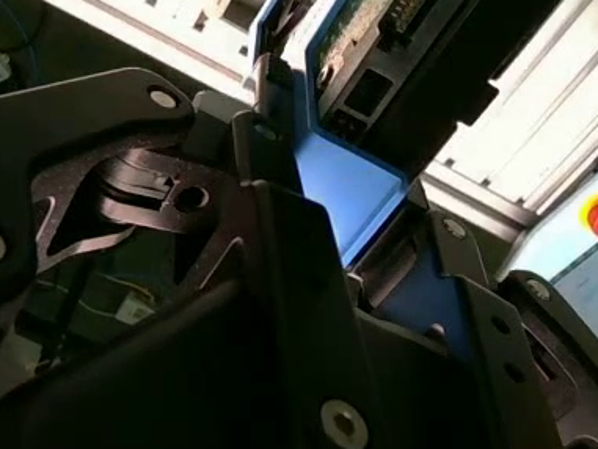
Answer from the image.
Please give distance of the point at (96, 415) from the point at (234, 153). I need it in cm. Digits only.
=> 5.6
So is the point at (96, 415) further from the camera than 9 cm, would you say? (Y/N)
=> N
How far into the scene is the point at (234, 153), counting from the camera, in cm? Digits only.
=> 10.9
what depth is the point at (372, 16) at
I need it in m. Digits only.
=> 0.130
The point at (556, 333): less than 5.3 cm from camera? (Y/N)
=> N
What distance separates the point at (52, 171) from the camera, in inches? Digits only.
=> 3.3
